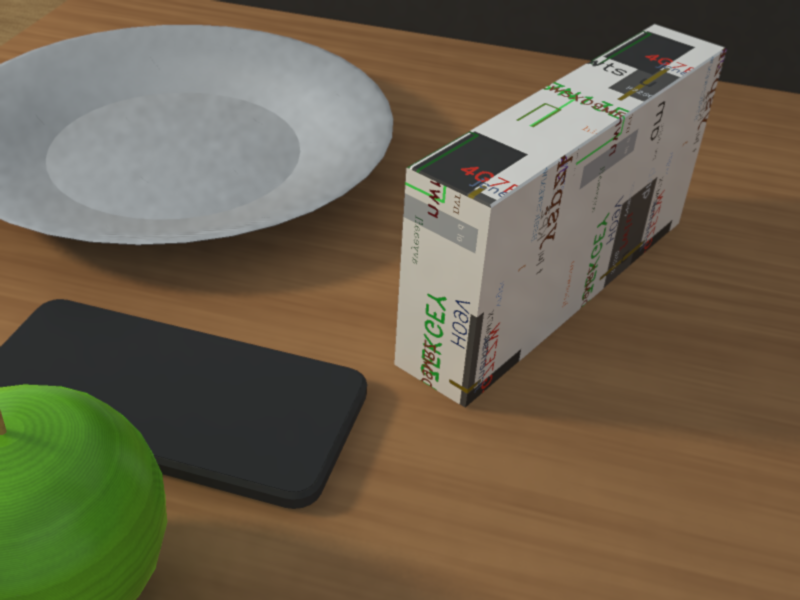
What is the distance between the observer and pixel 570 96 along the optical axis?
0.38 metres

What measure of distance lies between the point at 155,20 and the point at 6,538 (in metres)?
0.48

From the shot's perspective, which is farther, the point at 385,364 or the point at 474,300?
the point at 385,364

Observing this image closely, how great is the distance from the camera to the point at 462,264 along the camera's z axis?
13.46 inches

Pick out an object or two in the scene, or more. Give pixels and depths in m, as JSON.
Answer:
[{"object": "plate", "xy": [181, 133], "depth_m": 0.526}, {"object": "phone", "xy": [198, 397], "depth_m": 0.365}]

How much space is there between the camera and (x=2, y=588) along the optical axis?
0.808 ft

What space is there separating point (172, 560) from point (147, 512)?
0.170ft

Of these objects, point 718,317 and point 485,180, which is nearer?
point 485,180

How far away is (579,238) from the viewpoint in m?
0.39

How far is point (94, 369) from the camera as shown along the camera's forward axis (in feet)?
1.23

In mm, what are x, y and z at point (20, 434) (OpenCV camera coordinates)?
(-101, 36, 260)

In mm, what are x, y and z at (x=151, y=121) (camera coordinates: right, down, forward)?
(-136, -98, 535)

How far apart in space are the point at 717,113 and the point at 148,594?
17.21 inches

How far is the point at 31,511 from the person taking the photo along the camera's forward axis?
0.25 meters

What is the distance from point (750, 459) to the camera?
1.199 ft

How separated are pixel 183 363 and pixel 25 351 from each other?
0.06m

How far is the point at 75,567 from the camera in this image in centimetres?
25.3
